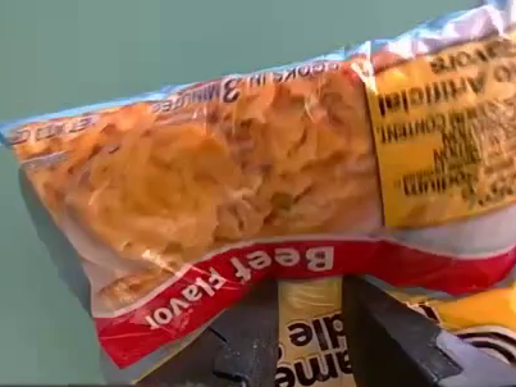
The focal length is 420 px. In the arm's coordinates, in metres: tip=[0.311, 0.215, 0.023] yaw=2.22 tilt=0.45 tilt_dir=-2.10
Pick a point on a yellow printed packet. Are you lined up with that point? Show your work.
Yellow printed packet: pixel (316, 372)
Spot straight below the gripper: (319, 302)
Offset right in the picture ≈ 0.001 m
Offset up in the picture ≈ -0.016 m
Picture right, in the arm's axes = (cos(yaw), sin(yaw)) = (cos(2.22), sin(2.22)) = (-0.605, 0.797)
Picture up, in the arm's axes = (-sin(yaw), cos(yaw)) = (-0.797, -0.605)
Move = offset right × picture right + offset up × picture up = 0.001 × (-0.605, 0.797) + (-0.016) × (-0.797, -0.605) = (0.012, 0.010) m
New position = tip + move = (0.311, 0.215) + (0.012, 0.010) = (0.323, 0.225) m
Length of the move = √(0.012² + 0.010²) = 0.016 m
Lined up (within 0.02 m)? 0.016 < 0.02, so yes
